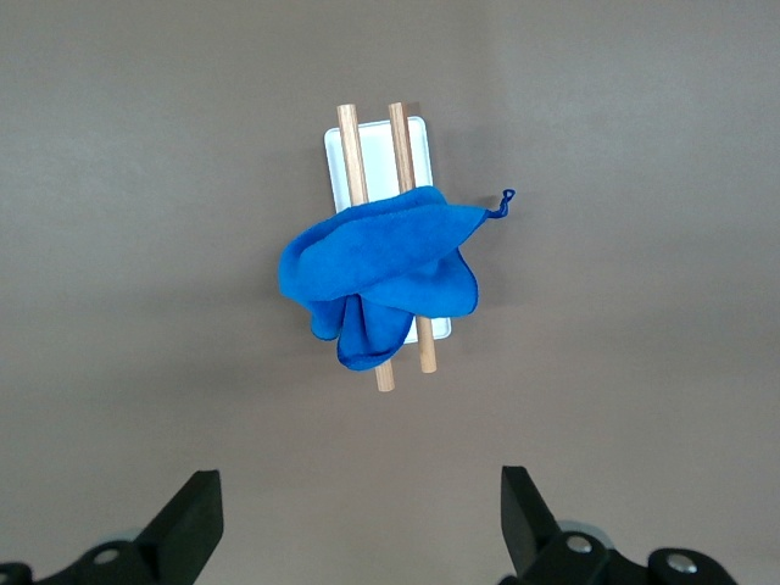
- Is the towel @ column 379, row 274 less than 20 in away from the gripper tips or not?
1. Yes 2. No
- 1. Yes
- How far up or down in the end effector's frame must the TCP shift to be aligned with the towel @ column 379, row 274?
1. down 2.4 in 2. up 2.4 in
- 2. up 2.4 in
